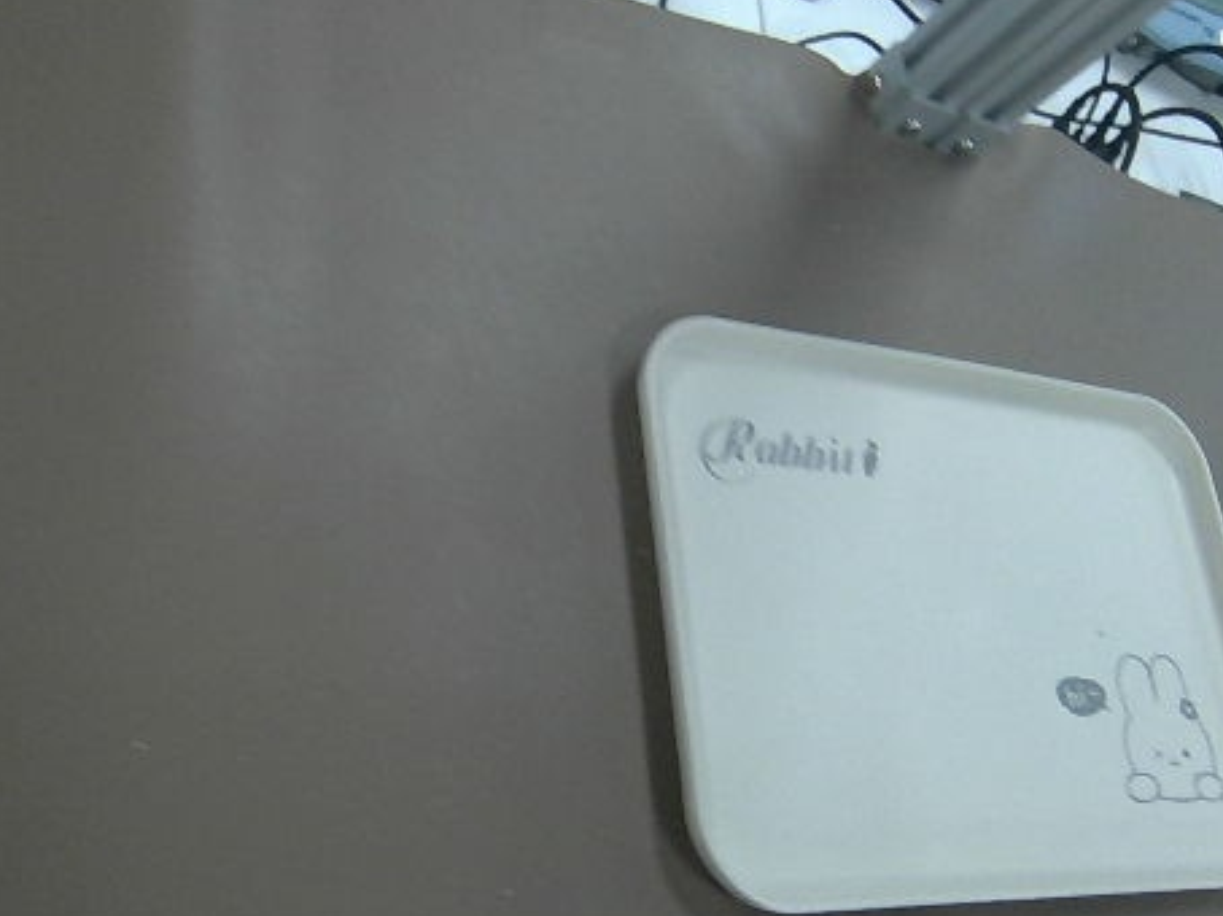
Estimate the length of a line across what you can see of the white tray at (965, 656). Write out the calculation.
Physical size: about 22.2 cm
Edge pixels: (956, 362), (988, 897)
Size in pixels = sqrt((988 - 956)^2 + (897 - 362)^2) = 536 px
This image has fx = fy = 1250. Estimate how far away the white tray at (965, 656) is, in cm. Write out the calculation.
Depth = focal length * physical size / size in pixels = 1250 * 22.2 / 536 = 51.8 cm
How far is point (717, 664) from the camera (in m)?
0.439
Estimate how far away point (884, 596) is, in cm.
48.2
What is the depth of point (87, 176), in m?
0.399
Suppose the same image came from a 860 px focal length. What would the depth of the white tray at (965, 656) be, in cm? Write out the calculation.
Depth = focal length * physical size / size in pixels = 860 * 22.2 / 536 = 35.6 cm
